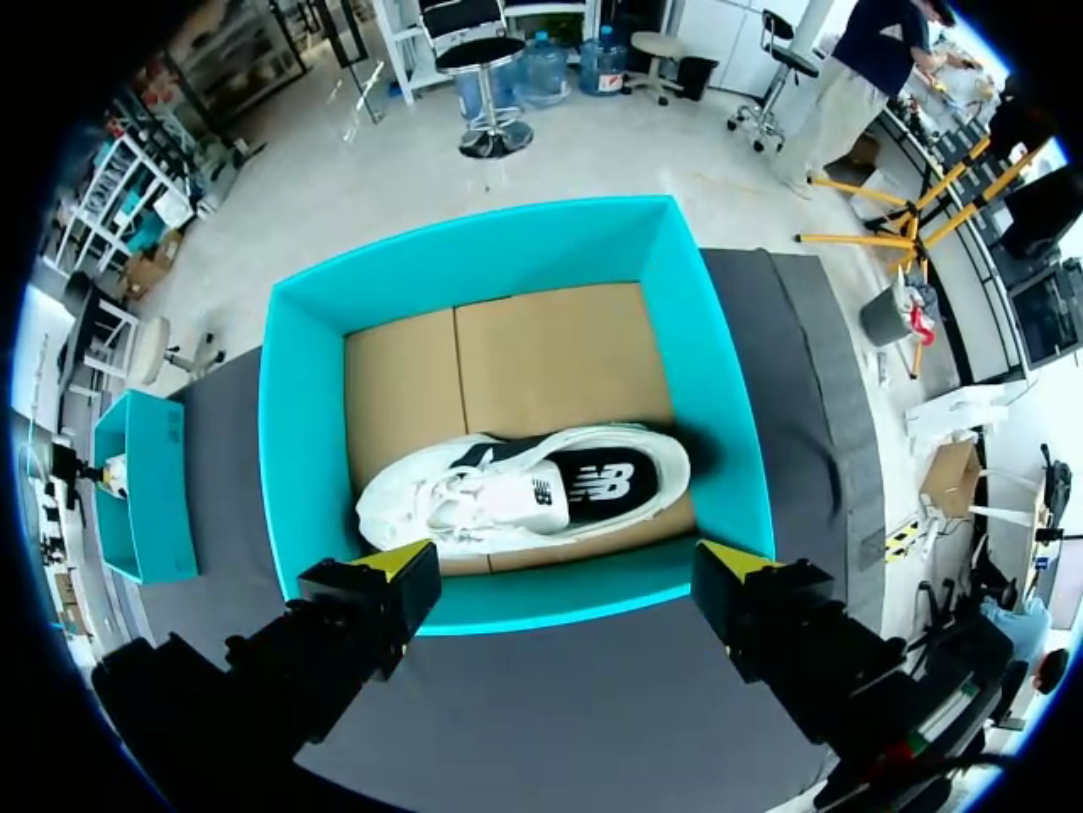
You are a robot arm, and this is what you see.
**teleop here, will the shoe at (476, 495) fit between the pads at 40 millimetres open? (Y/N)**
N

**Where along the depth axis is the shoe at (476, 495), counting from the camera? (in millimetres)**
257 millimetres

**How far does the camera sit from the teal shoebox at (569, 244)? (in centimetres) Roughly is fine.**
29 centimetres

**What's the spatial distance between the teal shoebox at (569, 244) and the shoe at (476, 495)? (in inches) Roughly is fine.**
9 inches

